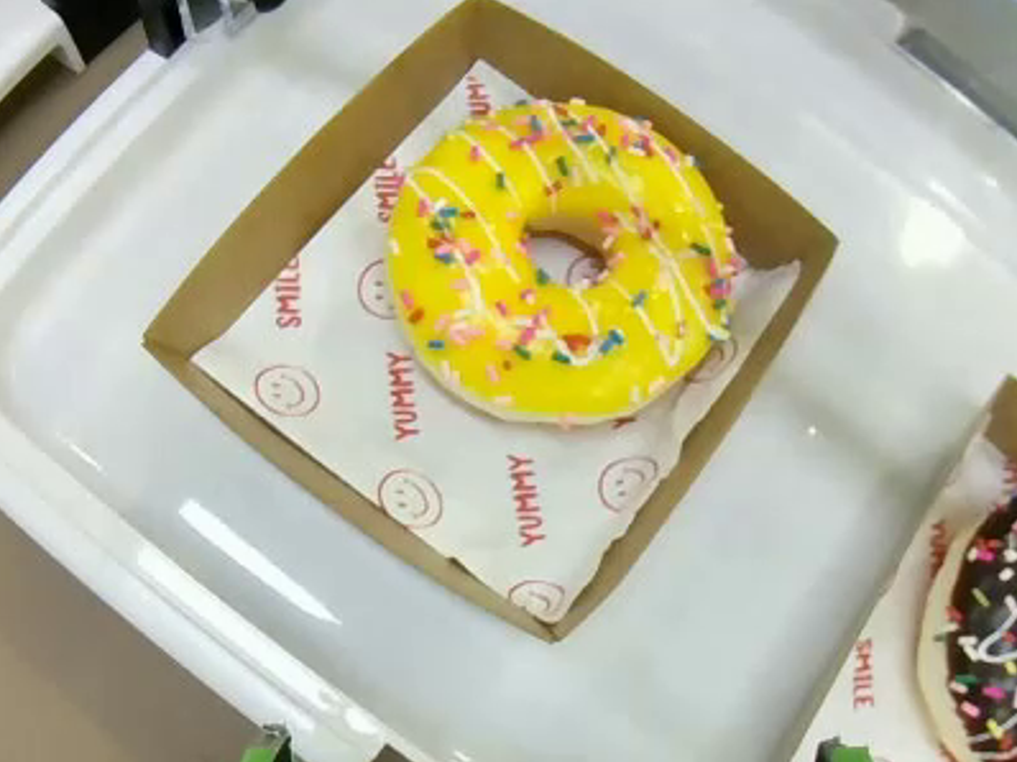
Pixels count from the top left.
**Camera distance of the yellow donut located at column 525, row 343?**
The camera is 22.4 cm from the yellow donut located at column 525, row 343.

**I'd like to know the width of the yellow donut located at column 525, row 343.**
Maybe 9.3 cm.

